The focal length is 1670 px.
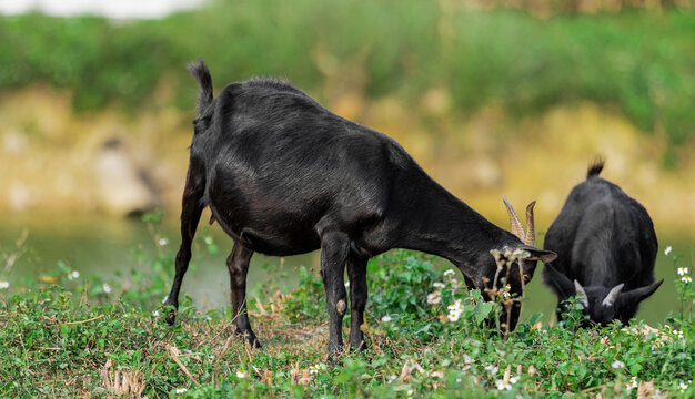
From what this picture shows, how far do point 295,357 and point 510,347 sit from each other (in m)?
2.34

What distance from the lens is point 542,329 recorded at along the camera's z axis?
11133mm

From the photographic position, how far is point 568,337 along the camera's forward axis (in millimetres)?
10453

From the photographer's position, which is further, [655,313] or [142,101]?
[142,101]

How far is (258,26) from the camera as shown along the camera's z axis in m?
31.7

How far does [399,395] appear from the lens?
8.14 meters

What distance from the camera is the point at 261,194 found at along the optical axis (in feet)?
36.1

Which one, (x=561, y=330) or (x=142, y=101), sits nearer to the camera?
(x=561, y=330)

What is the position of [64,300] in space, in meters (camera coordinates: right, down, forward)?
(-1.87, 0.67, 11.02)

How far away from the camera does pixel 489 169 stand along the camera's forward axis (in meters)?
30.5

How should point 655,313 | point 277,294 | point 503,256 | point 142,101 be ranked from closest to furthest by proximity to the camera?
point 503,256 → point 277,294 → point 655,313 → point 142,101

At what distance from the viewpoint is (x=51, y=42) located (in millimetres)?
31391

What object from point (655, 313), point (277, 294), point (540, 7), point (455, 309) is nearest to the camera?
point (455, 309)

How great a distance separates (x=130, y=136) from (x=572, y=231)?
16.2 meters

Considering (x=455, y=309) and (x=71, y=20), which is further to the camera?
(x=71, y=20)

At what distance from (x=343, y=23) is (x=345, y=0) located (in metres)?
1.03

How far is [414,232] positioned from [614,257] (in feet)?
15.0

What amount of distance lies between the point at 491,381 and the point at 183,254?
4.34m

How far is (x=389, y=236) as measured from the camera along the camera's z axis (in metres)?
10.5

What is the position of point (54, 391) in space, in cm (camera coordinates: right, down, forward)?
(-164, 108, 933)

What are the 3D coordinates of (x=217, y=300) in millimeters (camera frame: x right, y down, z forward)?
(-1380, 1075, 17656)

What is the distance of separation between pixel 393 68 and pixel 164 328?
21222 millimetres

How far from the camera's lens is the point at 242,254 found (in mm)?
12508
